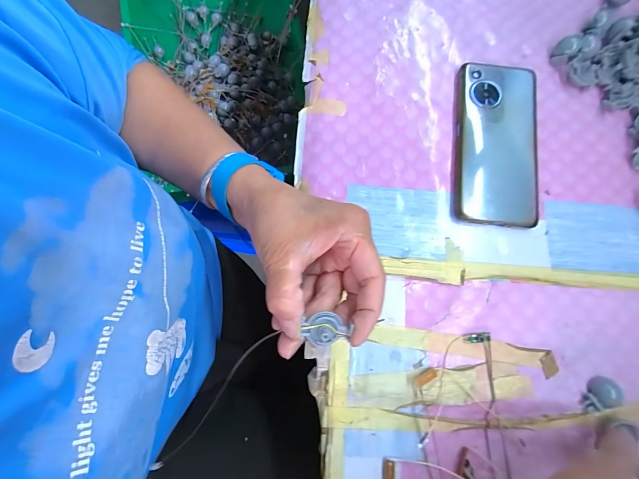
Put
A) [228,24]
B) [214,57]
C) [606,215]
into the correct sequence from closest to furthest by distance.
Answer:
[606,215], [214,57], [228,24]

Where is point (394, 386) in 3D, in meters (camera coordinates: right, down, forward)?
(0.064, 0.126, 0.285)

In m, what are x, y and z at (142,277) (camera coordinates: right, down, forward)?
(-0.121, 0.026, 0.228)

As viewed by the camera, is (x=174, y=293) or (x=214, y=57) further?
(x=214, y=57)

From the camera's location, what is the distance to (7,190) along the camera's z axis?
15.9 centimetres

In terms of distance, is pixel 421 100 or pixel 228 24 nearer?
pixel 421 100

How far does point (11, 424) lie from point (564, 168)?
458 millimetres

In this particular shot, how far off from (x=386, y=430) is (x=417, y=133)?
0.910 feet

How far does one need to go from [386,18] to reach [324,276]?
29.2 centimetres

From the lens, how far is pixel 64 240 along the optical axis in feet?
0.598

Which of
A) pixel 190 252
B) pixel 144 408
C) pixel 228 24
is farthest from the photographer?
pixel 228 24

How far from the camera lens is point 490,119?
13.01 inches

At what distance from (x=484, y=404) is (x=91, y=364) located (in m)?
0.298

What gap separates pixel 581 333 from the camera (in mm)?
296

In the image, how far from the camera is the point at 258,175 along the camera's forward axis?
0.266 meters

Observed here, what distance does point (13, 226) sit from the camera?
16.0cm

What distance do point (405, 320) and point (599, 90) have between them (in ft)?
1.019

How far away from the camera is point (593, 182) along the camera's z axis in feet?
1.065

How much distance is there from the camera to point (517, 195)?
1.042ft

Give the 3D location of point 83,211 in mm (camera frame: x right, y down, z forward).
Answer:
(-137, -16, 194)

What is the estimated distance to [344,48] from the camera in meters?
0.353

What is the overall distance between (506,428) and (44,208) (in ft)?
1.212
